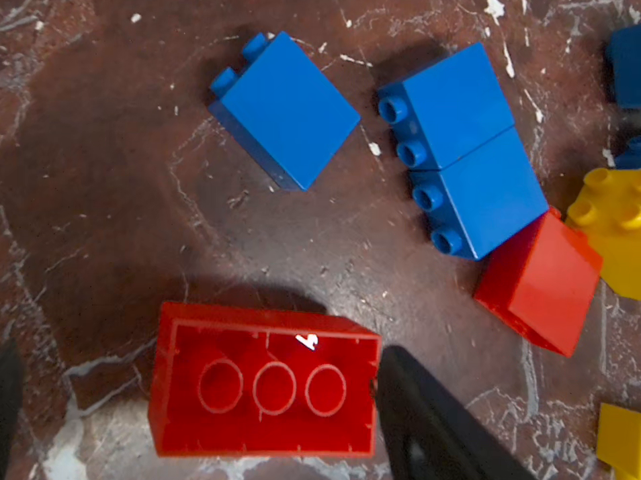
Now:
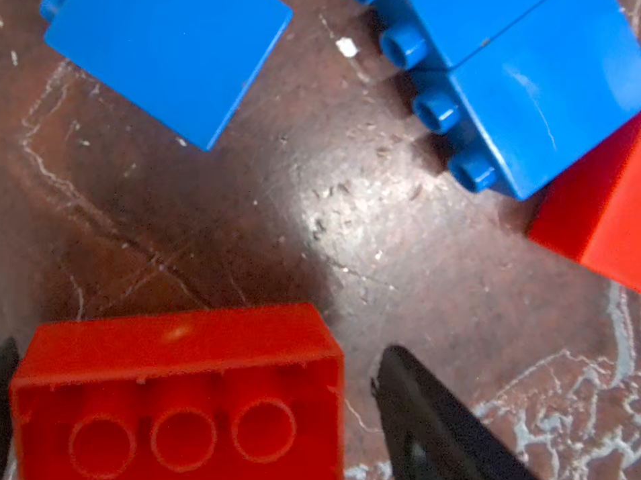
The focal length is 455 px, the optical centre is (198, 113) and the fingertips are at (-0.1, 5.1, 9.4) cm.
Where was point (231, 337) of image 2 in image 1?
[310, 316]
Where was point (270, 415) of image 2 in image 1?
[329, 379]
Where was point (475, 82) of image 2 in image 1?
[452, 181]
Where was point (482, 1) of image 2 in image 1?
[458, 134]
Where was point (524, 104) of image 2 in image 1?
[478, 200]
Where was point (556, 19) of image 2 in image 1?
[495, 153]
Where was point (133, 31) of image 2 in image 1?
[273, 108]
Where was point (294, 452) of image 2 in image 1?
[343, 410]
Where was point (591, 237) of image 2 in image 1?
[514, 295]
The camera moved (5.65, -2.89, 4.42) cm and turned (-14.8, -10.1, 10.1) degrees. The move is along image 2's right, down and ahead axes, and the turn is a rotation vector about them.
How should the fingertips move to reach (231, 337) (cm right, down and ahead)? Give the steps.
Same point in image 1: (310, 316)
Lens distortion: small
Corrected for the turn = (310, 316) rotated by (14.8, 10.1, -10.1) degrees = (412, 167)
Shift in x = 412 - 231 = 181 px
Pixels from centre = 412 - 198 = 214 px
Depth = (focal length × move right - pixels from centre × move ahead) / shift = (455 × 5.65 - 214 × 4.42) / 181 = (2570.75 - 945.88) / 181 = 1624.87 / 181 = 9.0 cm
Right of the camera ≈ 0.6 cm
Down from the camera ≈ 4.1 cm
Offset = (right, down, depth) - fingertips = (0.6, 4.1, 9.0) - (-0.1, 5.1, 9.4) = (0.7, -1.0, -0.4) cm
Between the fingers? maybe
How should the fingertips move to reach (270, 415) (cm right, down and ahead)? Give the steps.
Same point in image 1: (329, 379)
Lens distortion: small
Corrected for the turn = (329, 379) rotated by (14.8, 10.1, -10.1) degrees = (437, 221)
Shift in y = 221 - 415 = -194 px
Pixels from centre = 221 - 113 = 108 px
Depth = (focal length × move down - pixels from centre × move ahead) / shift = (455 × (-2.89) - 108 × 4.42) / (-194) = (-1314.95 - 477.36) / (-194) = -1792.31 / (-194) = 9.2 cm
Right of the camera ≈ 1.5 cm
Down from the camera ≈ 5.8 cm
Offset = (right, down, depth) - fingertips = (1.5, 5.8, 9.2) - (-0.1, 5.1, 9.4) = (1.6, 0.7, -0.2) cm
Between the fingers? yes
